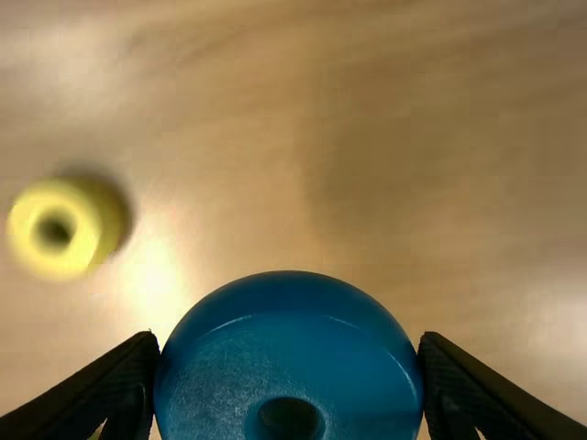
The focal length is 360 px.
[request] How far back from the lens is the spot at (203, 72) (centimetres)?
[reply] 16.8cm
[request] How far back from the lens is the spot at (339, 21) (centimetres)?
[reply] 16.2cm
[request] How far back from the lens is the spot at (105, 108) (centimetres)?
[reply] 17.2cm
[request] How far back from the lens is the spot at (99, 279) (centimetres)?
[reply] 19.2cm
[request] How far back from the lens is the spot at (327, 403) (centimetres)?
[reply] 8.0cm
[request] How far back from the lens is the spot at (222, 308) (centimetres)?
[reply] 7.8cm
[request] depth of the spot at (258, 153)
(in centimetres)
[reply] 17.6cm
